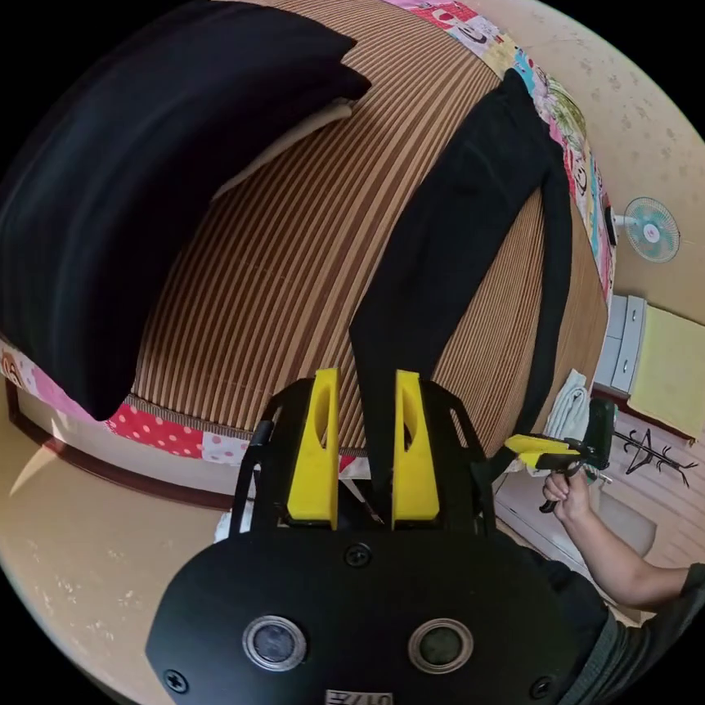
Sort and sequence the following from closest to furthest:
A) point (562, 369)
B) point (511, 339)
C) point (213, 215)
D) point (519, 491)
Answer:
point (213, 215) < point (511, 339) < point (562, 369) < point (519, 491)

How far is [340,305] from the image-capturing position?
21.6 centimetres

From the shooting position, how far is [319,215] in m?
0.189

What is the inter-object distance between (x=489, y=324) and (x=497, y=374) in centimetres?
9.7

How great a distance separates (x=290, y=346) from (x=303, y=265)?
7.3 cm

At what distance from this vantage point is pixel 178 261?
15.4 cm

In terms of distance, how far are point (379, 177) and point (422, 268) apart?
4.36 inches

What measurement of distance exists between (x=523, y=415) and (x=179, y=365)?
1.974ft

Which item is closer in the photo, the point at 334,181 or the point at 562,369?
the point at 334,181

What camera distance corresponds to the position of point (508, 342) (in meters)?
0.346

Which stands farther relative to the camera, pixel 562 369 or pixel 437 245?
pixel 562 369

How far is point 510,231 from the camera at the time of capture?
11.75 inches

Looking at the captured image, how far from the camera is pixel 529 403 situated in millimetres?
405

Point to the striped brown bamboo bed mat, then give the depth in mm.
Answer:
(275, 278), 190 mm

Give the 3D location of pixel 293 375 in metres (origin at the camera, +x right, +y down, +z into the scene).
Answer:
(-0.056, 0.021, 0.213)

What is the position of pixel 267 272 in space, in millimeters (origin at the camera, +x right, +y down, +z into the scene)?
(-73, -69, 186)

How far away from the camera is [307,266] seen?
0.197m

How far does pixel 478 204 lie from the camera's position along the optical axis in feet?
0.822
